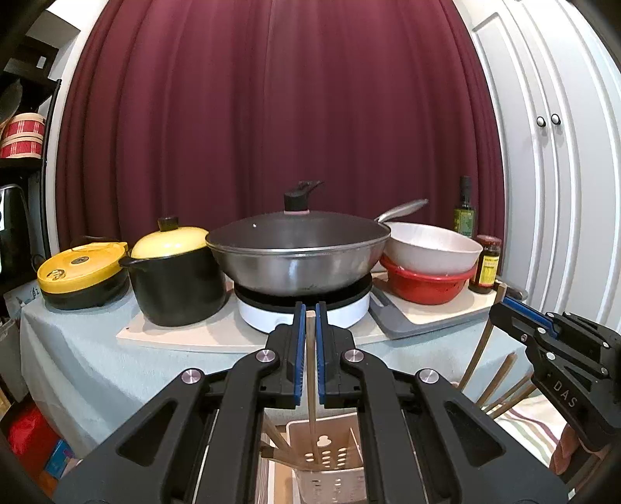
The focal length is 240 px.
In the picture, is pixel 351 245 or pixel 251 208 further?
pixel 251 208

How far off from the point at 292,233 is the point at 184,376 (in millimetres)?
282

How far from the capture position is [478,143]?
58.1 centimetres

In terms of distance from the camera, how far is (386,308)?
43.1 cm

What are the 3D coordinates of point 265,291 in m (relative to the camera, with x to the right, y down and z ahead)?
(-0.066, 0.060, 0.341)

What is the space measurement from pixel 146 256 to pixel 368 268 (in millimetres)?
384

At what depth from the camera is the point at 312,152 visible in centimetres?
70.8

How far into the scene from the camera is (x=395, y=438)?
0.143ft

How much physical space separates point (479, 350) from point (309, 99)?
0.769 metres

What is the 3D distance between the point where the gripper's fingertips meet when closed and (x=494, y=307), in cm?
13.4

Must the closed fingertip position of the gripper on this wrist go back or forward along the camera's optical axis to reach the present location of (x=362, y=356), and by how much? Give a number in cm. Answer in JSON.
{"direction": "back", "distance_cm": 5.2}

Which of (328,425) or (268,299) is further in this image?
(268,299)

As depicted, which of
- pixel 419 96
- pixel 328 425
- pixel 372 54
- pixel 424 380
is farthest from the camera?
pixel 419 96

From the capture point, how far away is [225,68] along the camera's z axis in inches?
23.85

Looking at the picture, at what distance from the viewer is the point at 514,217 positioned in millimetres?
642

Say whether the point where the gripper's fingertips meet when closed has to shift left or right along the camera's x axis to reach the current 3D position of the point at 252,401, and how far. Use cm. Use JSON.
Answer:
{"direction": "left", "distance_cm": 1.7}

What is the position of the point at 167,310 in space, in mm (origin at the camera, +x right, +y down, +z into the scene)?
(-270, 112, 379)

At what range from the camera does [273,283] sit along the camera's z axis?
324mm

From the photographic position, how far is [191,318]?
0.405 metres

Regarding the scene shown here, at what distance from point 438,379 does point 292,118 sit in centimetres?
75.3

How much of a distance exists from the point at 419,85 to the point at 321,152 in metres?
0.491

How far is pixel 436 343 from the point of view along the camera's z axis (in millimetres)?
353

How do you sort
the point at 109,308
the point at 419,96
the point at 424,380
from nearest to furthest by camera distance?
the point at 424,380 < the point at 109,308 < the point at 419,96

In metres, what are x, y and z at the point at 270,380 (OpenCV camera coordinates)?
(-0.013, 0.042, 0.069)

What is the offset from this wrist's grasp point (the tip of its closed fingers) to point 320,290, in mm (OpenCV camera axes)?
(13, 23, 207)

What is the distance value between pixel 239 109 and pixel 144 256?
0.586 m
